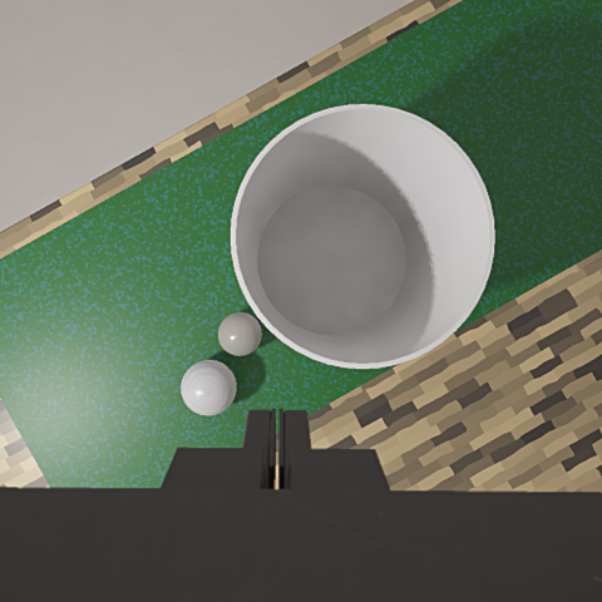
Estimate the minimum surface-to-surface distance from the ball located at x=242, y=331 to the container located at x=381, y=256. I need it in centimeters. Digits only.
1.3

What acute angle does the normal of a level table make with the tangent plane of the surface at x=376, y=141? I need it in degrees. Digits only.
2

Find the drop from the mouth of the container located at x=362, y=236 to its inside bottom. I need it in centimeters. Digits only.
14.7

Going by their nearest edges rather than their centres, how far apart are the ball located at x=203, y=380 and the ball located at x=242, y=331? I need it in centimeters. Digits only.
1.0

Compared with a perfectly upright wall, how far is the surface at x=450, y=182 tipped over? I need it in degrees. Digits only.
1

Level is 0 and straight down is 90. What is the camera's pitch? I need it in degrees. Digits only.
87

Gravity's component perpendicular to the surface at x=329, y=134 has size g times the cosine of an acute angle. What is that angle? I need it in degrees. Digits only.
89

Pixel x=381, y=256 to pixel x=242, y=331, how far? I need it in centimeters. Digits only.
13.0

